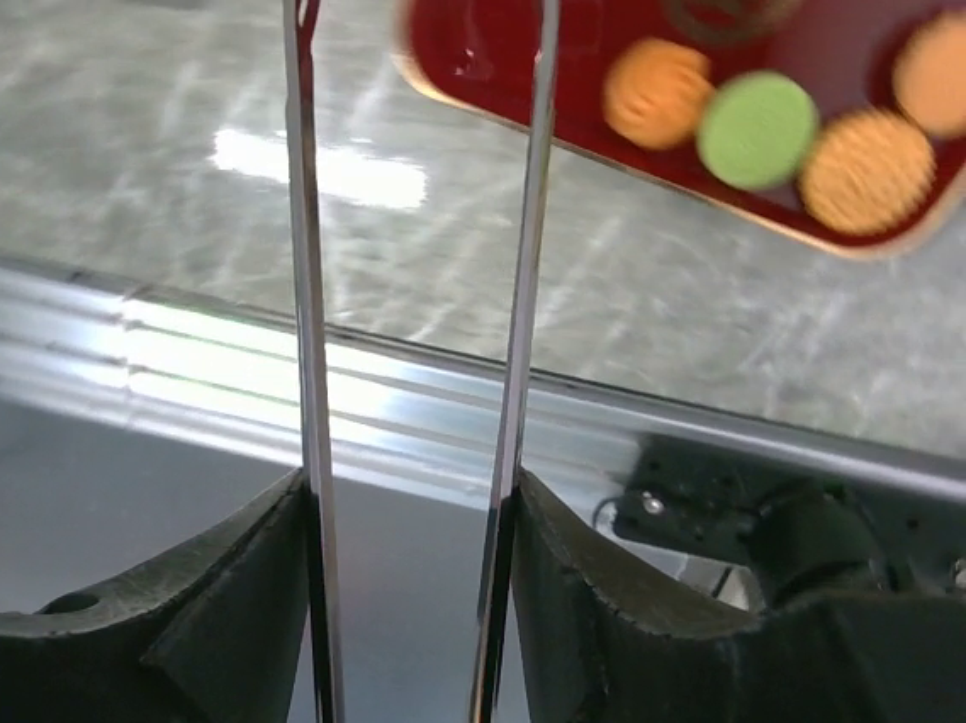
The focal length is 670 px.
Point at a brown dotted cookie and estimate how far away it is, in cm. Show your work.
Location: (866, 179)
Edges: (815, 146), (922, 200)
Size in pixels = sqrt((922 - 815)^2 + (200 - 146)^2) = 120 px
True size: about 5.0 cm
Distance = focal length * true size / size in pixels = 670 * 5.0 / 120 = 27.9 cm
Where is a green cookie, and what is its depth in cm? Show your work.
Location: (759, 123)
Edges: (710, 107), (804, 154)
Size in pixels = sqrt((804 - 710)^2 + (154 - 107)^2) = 105 px
True size: about 4.5 cm
Distance = focal length * true size / size in pixels = 670 * 4.5 / 105 = 28.7 cm
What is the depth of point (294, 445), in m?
0.407
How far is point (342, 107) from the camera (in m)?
0.311
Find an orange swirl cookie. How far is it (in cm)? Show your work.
Location: (657, 89)
Edges: (609, 72), (702, 113)
Size in pixels = sqrt((702 - 609)^2 + (113 - 72)^2) = 102 px
True size: about 4.3 cm
Distance = focal length * true size / size in pixels = 670 * 4.3 / 102 = 28.2 cm
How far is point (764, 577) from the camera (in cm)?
33.3
